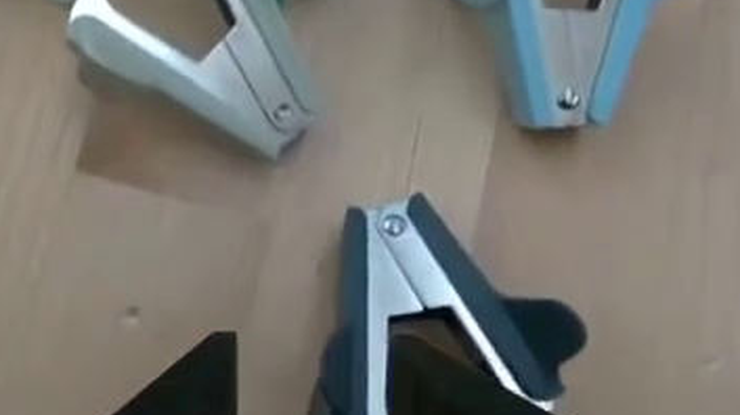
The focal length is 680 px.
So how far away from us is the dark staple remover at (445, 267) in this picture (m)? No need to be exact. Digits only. 0.15
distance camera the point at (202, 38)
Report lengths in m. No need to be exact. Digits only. 0.17
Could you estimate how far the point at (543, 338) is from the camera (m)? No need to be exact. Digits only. 0.15
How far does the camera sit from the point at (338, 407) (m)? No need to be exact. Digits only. 0.14
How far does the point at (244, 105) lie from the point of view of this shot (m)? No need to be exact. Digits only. 0.15
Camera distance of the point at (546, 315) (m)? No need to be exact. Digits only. 0.15
